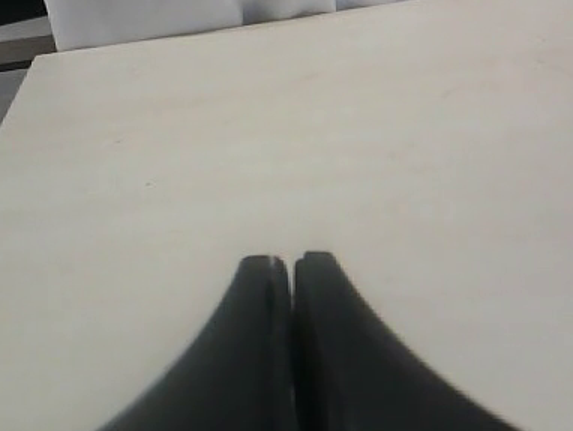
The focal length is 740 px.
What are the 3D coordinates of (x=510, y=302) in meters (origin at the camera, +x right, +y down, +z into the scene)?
(0.109, 0.042, 0.366)

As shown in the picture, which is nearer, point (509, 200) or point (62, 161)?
point (509, 200)

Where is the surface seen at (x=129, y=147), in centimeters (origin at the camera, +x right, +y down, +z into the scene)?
(-11.1, -4.8, 52.2)

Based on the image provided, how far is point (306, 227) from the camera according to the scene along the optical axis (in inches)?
16.88

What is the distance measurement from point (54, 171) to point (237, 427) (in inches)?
18.44

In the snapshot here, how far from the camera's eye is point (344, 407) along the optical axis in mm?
73

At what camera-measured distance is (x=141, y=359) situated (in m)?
0.37

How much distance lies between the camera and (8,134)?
558 mm

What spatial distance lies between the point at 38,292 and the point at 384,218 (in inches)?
7.78

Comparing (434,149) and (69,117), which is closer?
(434,149)

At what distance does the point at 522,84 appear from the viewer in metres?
0.52

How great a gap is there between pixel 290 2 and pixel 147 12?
0.424 ft

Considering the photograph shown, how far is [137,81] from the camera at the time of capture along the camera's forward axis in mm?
602

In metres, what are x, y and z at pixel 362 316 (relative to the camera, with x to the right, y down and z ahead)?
(0.010, 0.013, 0.094)

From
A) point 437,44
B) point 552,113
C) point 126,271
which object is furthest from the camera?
point 437,44

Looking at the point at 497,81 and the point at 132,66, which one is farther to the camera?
the point at 132,66

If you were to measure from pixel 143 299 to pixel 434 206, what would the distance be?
0.17 meters

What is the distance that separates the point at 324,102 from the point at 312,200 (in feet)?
0.38

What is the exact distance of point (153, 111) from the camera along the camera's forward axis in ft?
1.83

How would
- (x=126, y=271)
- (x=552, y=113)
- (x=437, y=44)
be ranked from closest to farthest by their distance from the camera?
1. (x=126, y=271)
2. (x=552, y=113)
3. (x=437, y=44)

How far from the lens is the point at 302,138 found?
19.82 inches

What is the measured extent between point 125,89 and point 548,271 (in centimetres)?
36.3

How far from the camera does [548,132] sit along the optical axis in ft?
1.55
